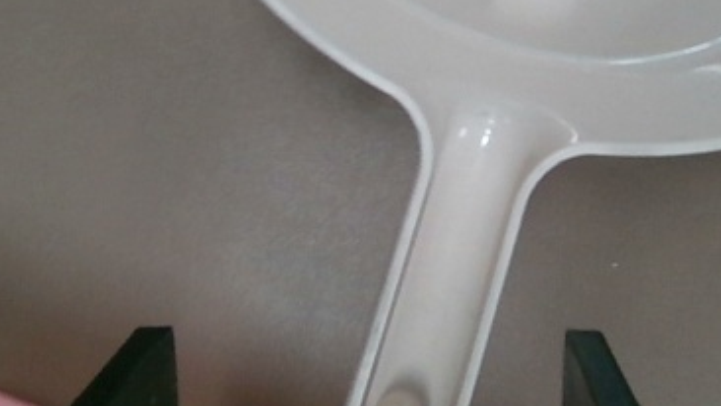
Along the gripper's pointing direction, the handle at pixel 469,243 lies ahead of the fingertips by 43 millimeters.
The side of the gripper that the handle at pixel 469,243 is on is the right.
